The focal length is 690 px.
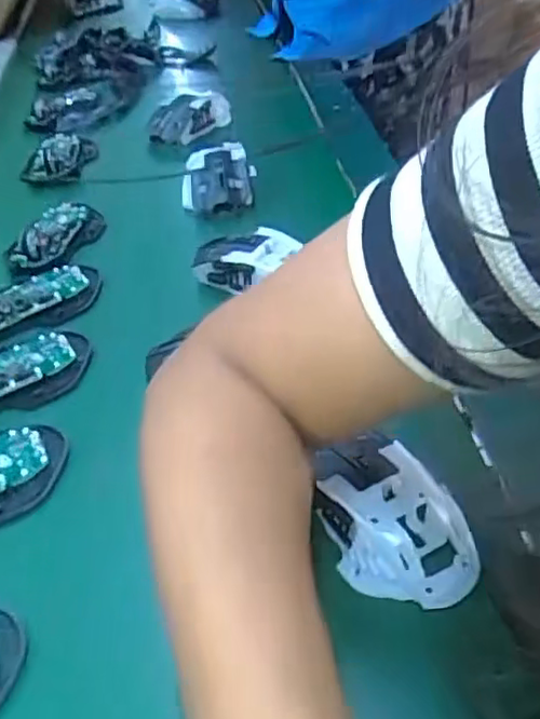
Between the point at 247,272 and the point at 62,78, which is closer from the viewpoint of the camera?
the point at 247,272

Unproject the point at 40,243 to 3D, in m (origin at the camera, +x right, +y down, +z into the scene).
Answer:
(-0.196, -0.099, 0.585)

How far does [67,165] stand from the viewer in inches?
28.38

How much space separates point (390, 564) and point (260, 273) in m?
0.253

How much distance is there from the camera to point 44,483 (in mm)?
403

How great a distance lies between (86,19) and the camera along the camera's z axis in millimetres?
1221

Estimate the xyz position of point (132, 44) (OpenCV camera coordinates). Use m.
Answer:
(-0.192, -0.438, 0.965)

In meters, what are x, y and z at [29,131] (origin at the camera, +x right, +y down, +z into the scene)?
(-0.291, -0.276, 0.831)

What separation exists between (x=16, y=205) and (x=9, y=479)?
1.784 feet

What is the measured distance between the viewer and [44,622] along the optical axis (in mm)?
337

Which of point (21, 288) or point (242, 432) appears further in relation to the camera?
point (21, 288)

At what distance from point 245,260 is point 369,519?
0.796 feet

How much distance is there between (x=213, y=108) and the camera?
30.60 inches

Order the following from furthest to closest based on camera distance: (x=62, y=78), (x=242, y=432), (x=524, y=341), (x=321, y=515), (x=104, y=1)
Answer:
1. (x=104, y=1)
2. (x=62, y=78)
3. (x=321, y=515)
4. (x=242, y=432)
5. (x=524, y=341)

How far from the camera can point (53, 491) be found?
40.0 centimetres

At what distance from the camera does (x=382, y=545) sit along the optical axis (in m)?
0.331

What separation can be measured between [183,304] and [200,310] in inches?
0.61

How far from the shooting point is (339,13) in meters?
0.867

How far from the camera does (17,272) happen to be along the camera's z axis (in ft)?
1.922

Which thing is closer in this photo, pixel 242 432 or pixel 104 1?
pixel 242 432

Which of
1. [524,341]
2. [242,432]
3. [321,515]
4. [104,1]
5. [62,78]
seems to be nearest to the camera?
[524,341]

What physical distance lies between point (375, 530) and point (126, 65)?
2.616 ft

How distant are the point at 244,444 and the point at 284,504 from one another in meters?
0.030
